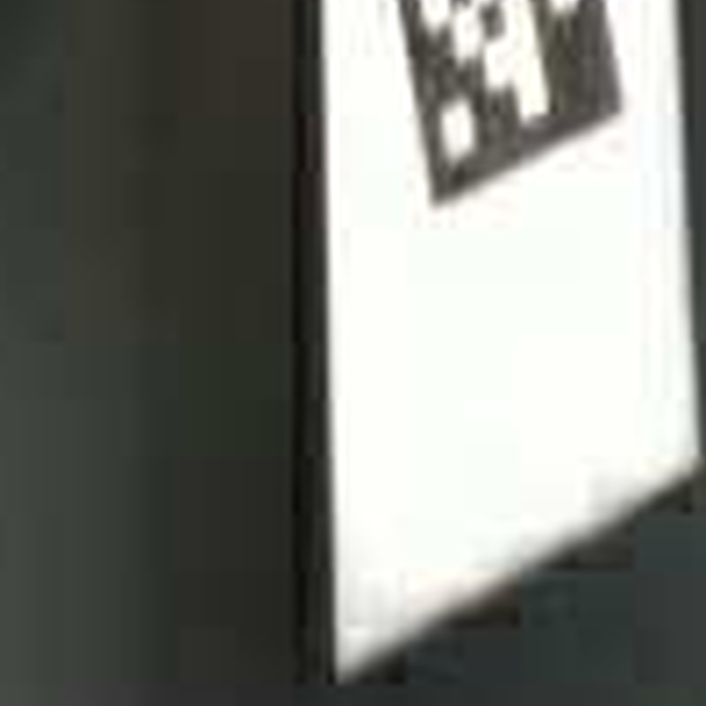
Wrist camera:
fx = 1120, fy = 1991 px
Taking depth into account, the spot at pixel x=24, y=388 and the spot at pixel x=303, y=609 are 0.038 metres apart.
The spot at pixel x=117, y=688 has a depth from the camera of 0.138 metres.
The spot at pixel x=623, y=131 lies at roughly 0.106 metres from the camera.
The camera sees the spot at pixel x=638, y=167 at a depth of 0.105 metres.
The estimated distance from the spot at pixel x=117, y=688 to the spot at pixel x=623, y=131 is 0.072 metres.
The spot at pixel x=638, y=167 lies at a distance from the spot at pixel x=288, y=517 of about 0.053 metres.
